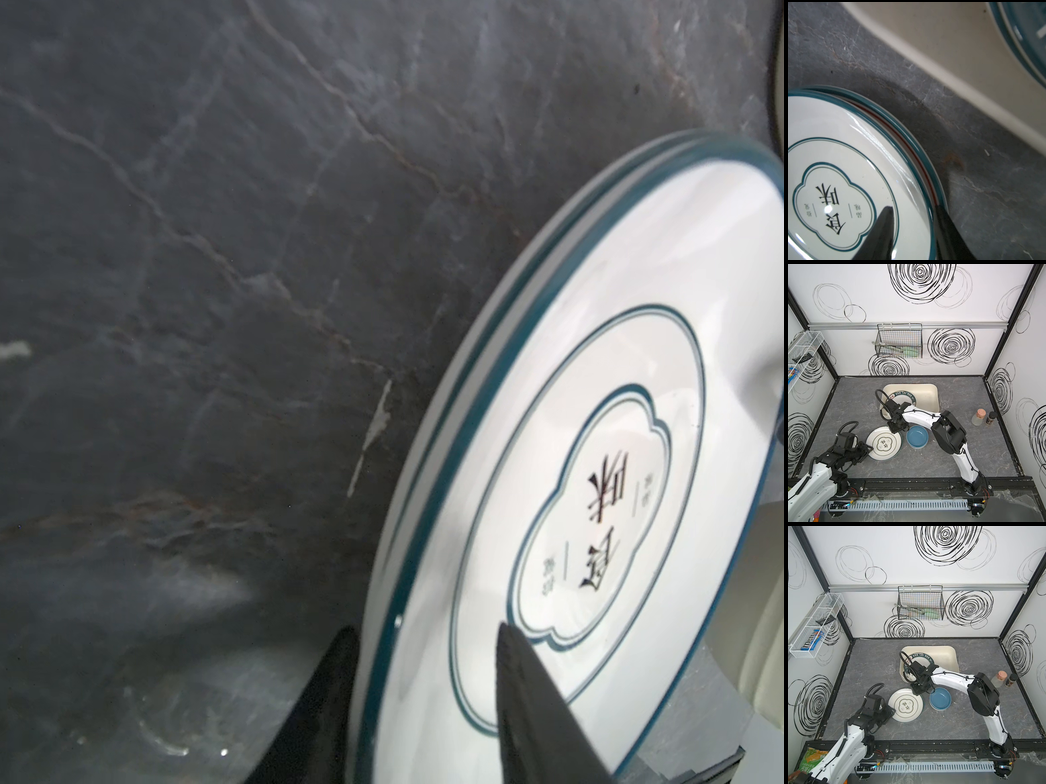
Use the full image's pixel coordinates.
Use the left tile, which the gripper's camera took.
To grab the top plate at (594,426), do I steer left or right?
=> Right
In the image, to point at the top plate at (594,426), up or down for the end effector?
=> Up
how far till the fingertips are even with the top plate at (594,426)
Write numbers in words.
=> Five centimetres
